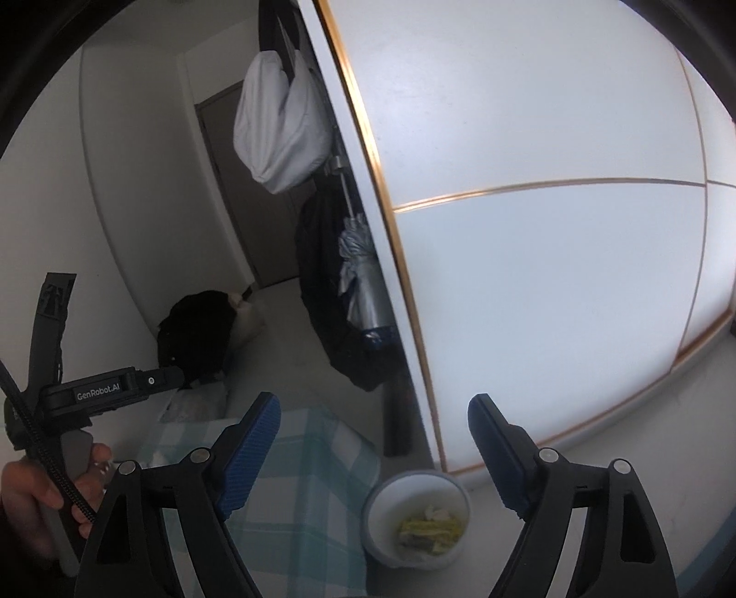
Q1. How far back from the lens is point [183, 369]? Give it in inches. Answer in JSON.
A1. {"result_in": 43}

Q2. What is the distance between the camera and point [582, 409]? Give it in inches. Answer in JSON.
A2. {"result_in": 19}

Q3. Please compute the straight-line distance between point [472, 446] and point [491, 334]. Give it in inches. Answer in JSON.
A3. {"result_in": 11}

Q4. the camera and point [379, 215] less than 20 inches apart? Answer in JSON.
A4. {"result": true}

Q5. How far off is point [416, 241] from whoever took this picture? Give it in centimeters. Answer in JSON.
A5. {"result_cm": 30}

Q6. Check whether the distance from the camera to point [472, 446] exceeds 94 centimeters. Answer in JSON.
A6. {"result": false}

